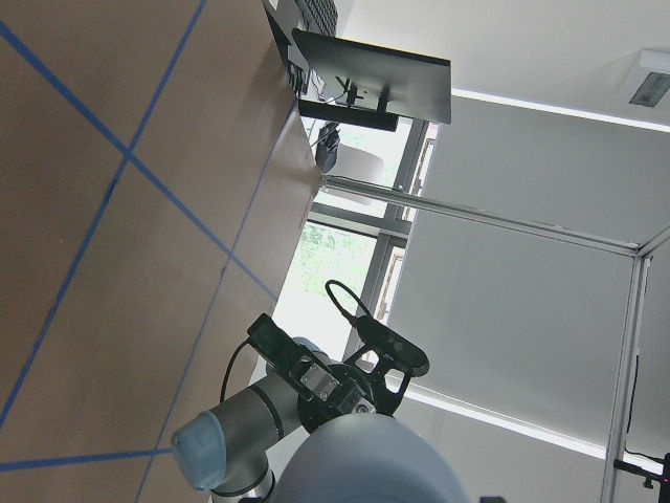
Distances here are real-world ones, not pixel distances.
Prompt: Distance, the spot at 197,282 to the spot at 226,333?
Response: 22.7cm.

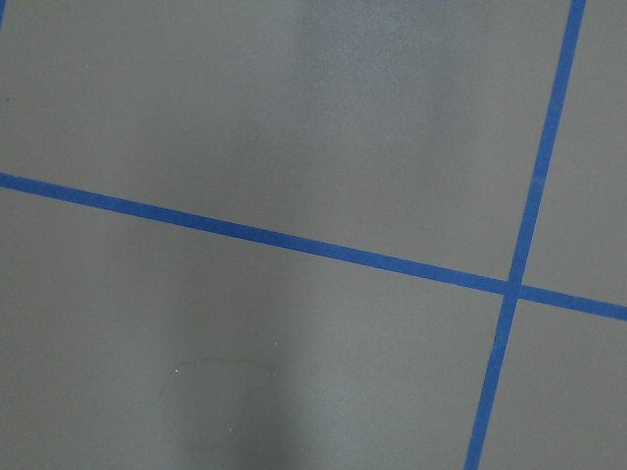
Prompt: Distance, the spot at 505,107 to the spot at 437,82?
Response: 5.1cm.

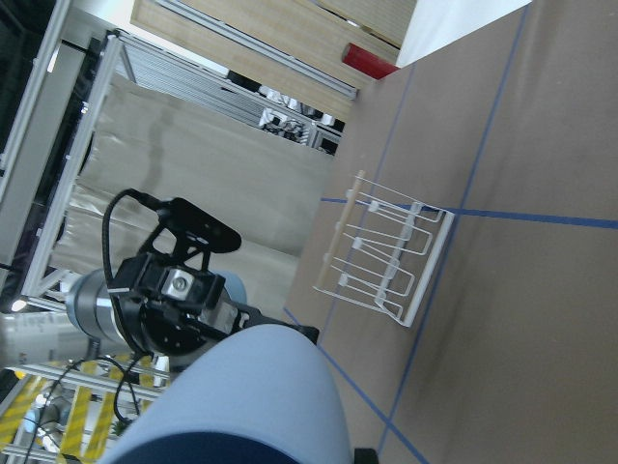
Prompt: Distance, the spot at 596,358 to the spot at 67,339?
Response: 65.6cm.

